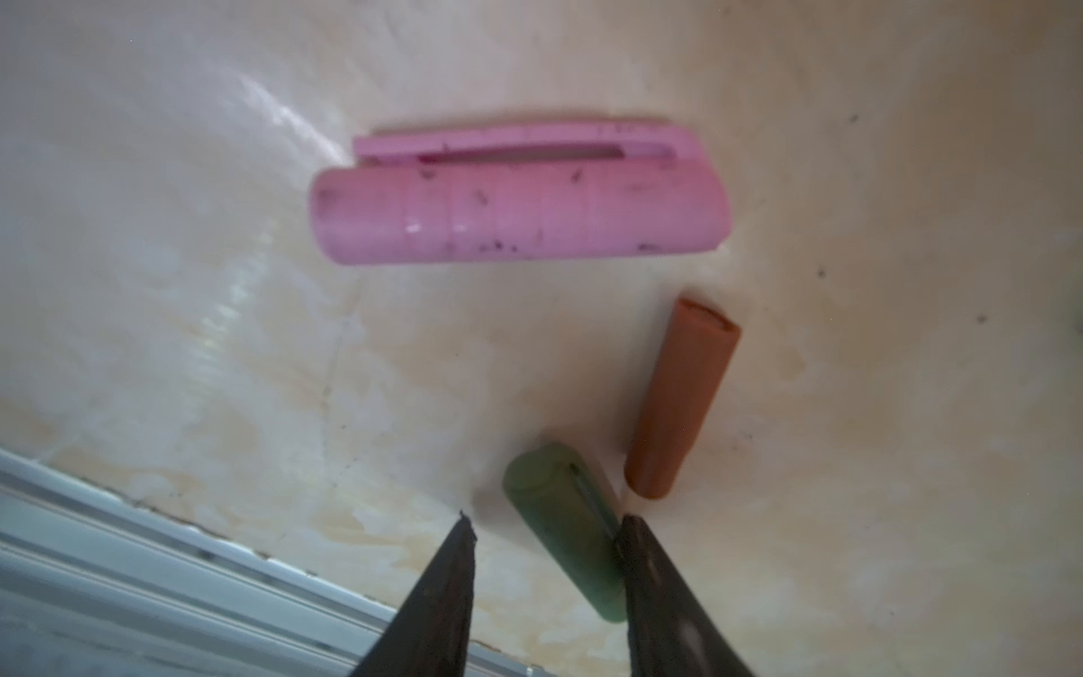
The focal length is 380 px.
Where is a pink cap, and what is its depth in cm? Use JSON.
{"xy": [519, 205], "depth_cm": 5.2}
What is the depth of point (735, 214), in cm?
6.3
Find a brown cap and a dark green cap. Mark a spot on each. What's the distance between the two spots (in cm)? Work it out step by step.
Brown cap: at (680, 398), depth ≈ 7.1 cm
Dark green cap: at (567, 536), depth ≈ 8.4 cm
Difference in the image plane ≈ 3.7 cm
Depth difference = 8.4 − 7.1 = 1.3 cm
Distance = √(difference in the image plane² + depth difference²) = √(3.7² + 1.3²) = 3.9 cm
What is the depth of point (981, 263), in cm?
6.7
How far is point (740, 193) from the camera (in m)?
0.061
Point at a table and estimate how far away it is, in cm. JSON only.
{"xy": [175, 294], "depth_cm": 7.0}
